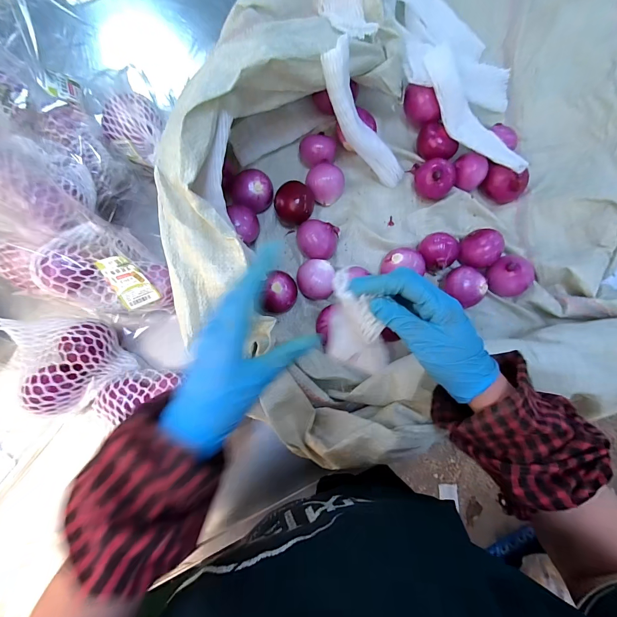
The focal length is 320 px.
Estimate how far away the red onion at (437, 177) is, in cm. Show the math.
Edge pixels: (434, 158), (434, 201)
Real span ~ 7.5 cm
Span in the image = 201 - 158 = 43 px
Depth = focal length * real span / span in the image = 320 * 7.5 / 43 = 55.8 cm
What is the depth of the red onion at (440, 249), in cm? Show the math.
Edge pixels: (416, 249), (459, 249)
Real span ~ 7.1 cm
Span in the image = 459 - 416 = 43 px
Depth = focal length * real span / span in the image = 320 * 7.1 / 43 = 52.8 cm
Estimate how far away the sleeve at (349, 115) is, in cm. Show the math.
Edge pixels: (331, 48), (388, 186)
Real span ~ 22.7 cm
Span in the image = sqrt((388 - 331)**2 + (186 - 48)**2) = 149 px
Depth = focal length * real span / span in the image = 320 * 22.7 / 149 = 48.8 cm
